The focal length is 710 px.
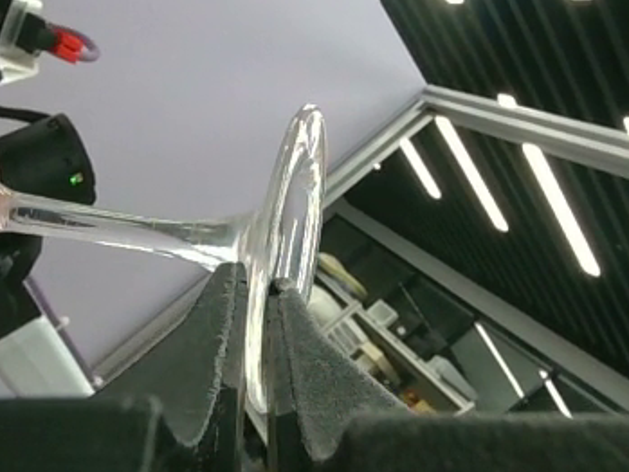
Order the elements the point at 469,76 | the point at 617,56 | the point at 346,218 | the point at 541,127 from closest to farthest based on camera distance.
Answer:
the point at 541,127 < the point at 617,56 < the point at 469,76 < the point at 346,218

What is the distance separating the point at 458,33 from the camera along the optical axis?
3.361 meters

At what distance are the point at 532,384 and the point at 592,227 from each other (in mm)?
1663

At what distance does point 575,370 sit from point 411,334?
1.285 metres

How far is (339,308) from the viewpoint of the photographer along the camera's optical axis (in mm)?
6167

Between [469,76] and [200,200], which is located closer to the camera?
[200,200]

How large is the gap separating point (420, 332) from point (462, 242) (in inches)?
30.93

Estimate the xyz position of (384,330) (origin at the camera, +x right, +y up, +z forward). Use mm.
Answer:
(555, -753, 5772)

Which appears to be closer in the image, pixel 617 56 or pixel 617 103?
pixel 617 56

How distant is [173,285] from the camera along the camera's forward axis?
908mm

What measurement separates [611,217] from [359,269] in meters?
3.007

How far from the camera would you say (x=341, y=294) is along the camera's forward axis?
6.227 metres

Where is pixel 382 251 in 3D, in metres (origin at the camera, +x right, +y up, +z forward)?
(0.592, -0.128, 6.280)

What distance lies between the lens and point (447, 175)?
15.438ft

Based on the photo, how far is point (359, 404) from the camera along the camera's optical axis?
0.080 meters

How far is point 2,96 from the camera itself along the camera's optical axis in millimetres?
750

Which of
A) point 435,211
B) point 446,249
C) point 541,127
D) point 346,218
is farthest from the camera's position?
point 346,218

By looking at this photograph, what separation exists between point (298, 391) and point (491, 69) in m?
3.449

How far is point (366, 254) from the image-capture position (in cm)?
632.8

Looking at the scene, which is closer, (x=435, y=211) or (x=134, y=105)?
(x=134, y=105)

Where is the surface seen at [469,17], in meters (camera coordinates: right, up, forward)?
(0.697, 0.989, 3.179)

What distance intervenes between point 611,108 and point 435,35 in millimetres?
1084

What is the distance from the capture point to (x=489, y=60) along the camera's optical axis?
3.296 meters
